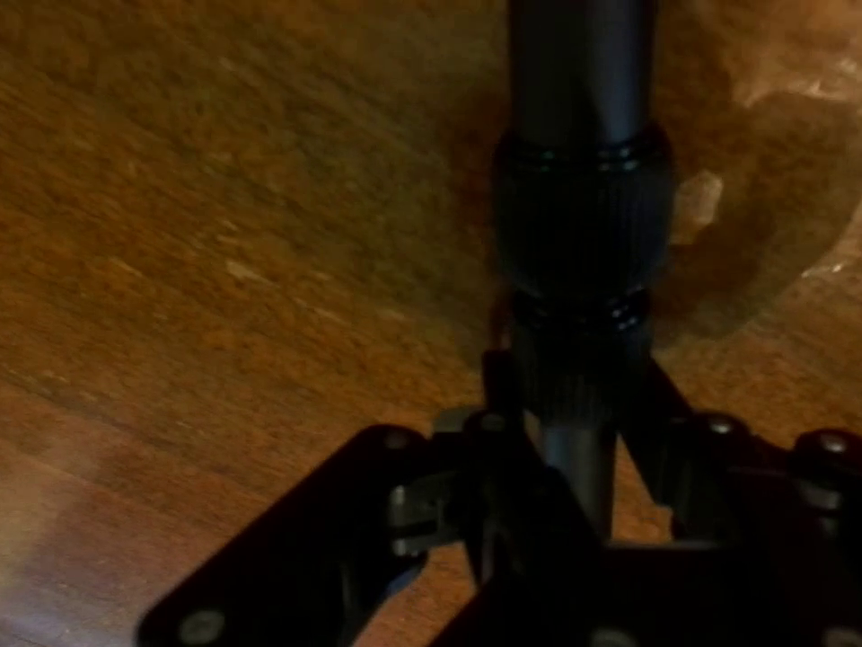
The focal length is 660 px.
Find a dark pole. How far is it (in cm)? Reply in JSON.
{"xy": [581, 178], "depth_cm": 11.9}
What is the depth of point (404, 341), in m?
0.182
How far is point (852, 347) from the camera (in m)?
0.159
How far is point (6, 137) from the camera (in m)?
0.165
